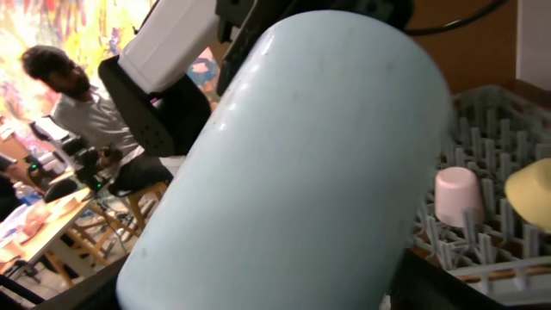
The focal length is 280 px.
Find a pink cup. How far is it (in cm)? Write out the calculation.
Position in the image: (455, 194)
Edges: (459, 167), (459, 227)
Size in pixels = 227 - 167 = 60 px
True size ≈ 10.3 cm
Depth = focal length · true size / size in pixels = 280 · 10.3 / 60 = 48.1 cm
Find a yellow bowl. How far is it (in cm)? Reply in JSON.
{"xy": [529, 194], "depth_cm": 37.8}
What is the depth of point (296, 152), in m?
0.063
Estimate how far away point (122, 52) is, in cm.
30.9
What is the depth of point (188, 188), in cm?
7.1
